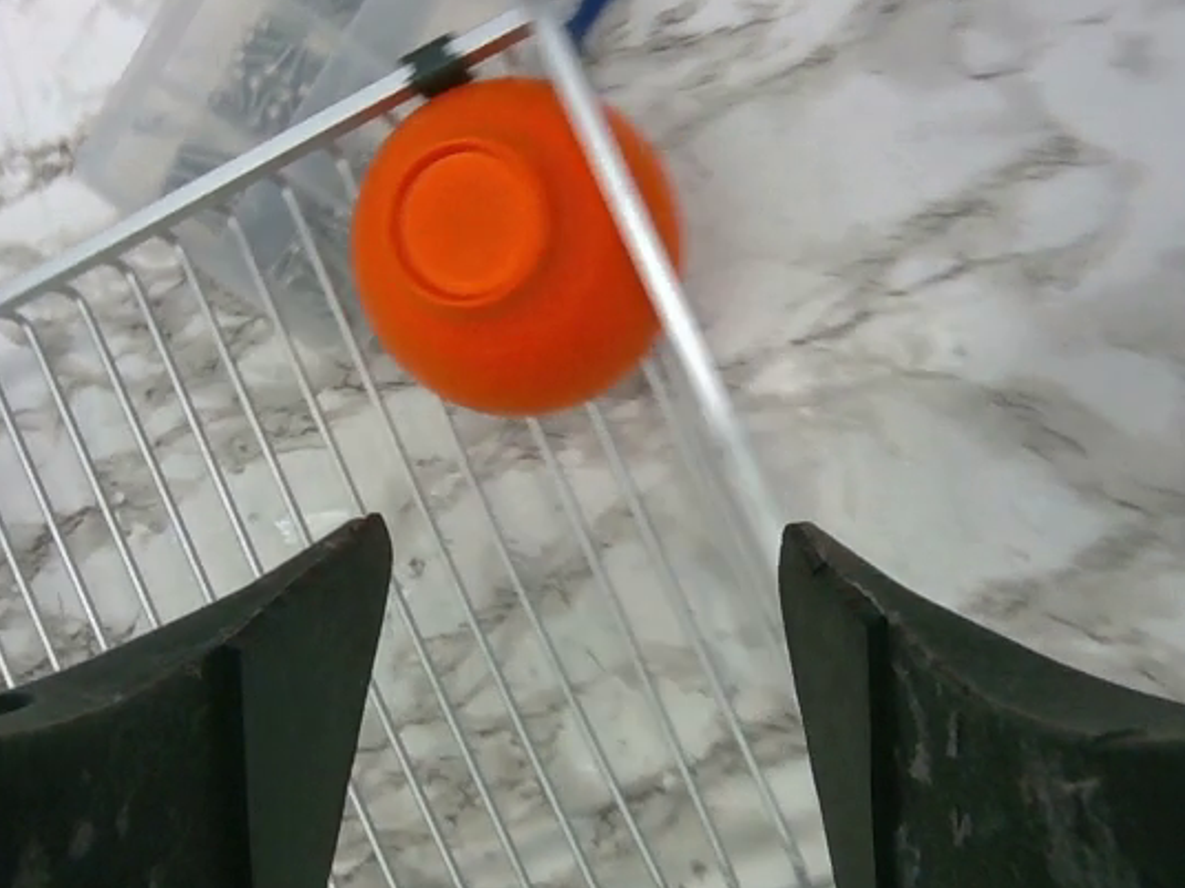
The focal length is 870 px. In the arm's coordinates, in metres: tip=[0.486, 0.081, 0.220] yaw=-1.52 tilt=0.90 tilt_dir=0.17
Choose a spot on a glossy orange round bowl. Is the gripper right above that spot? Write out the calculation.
Glossy orange round bowl: at (502, 292)
Where the gripper would land: (679, 491)
Gap right in the picture ≈ -0.039 m
Gap up in the picture ≈ 0.061 m
Picture right, in the arm's axes = (cos(yaw), sin(yaw)) = (cos(-1.52), sin(-1.52)) = (0.051, -0.999)
Picture up, in the arm's axes = (-sin(yaw), cos(yaw)) = (0.999, 0.051)
Move = gap right × picture right + gap up × picture up = -0.039 × (0.051, -0.999) + 0.061 × (0.999, 0.051) = (0.059, 0.042) m
Goal = tip + move = (0.486, 0.081) + (0.059, 0.042) = (0.545, 0.123) m
Distance to move = √(0.059² + 0.042²) = 0.072 m
Lined up (within 0.02 m)? 0.072 ≥ 0.02, so no
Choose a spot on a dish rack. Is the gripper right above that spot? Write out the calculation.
Dish rack: at (580, 776)
Where the gripper would land: (679, 491)
Gap right in the picture ≈ -0.043 m
Gap up in the picture ≈ -0.116 m
Picture right, in the arm's axes = (cos(yaw), sin(yaw)) = (cos(-1.52), sin(-1.52)) = (0.051, -0.999)
Picture up, in the arm's axes = (-sin(yaw), cos(yaw)) = (0.999, 0.051)
Move = gap right × picture right + gap up × picture up = -0.043 × (0.051, -0.999) + (-0.116) × (0.999, 0.051) = (-0.118, 0.037) m
Goal = tip + move = (0.486, 0.081) + (-0.118, 0.037) = (0.368, 0.118) m
Distance to move = √((-0.118)² + 0.037²) = 0.124 m
Lined up (within 0.02 m)? 0.124 ≥ 0.02, so no
